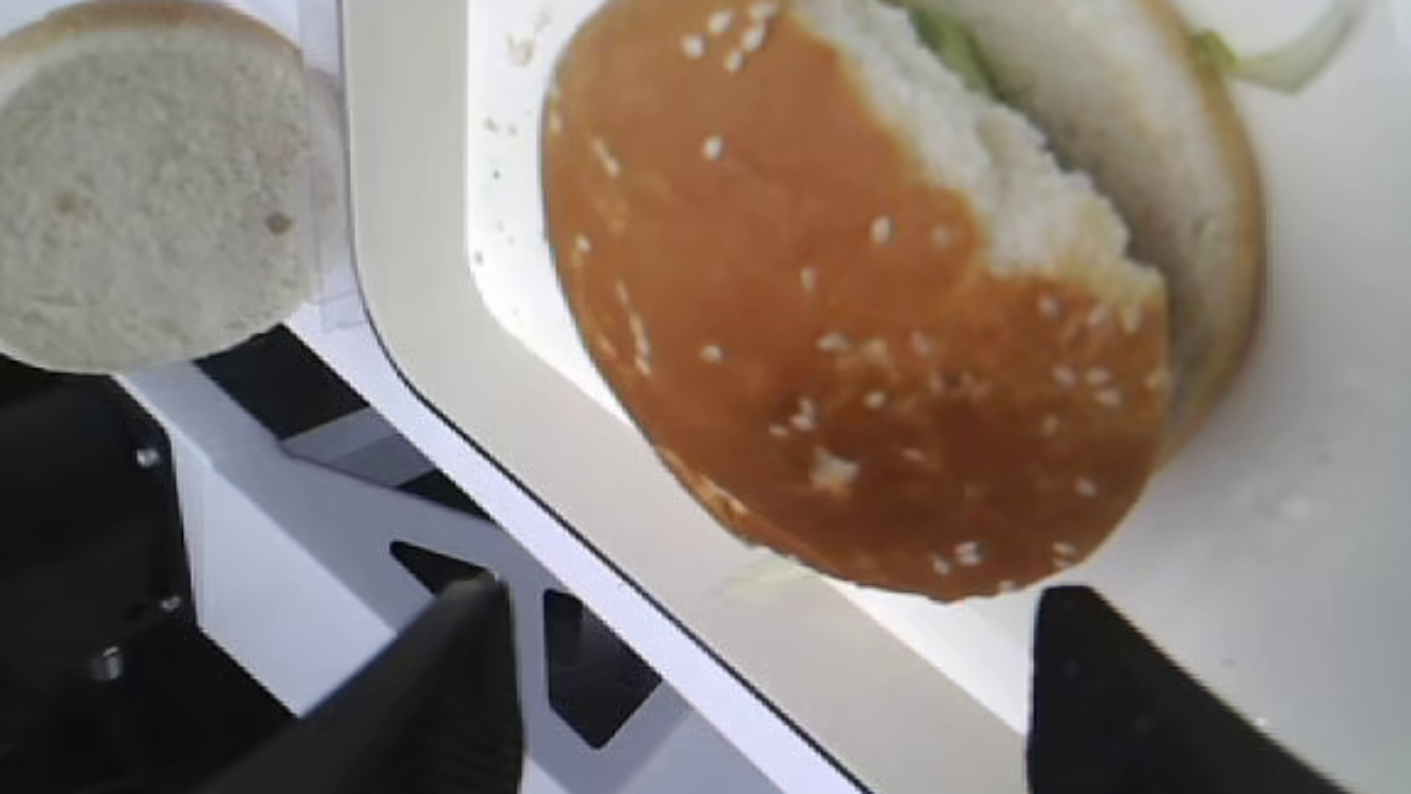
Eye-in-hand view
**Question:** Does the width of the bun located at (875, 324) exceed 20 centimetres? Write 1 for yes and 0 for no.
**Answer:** 0

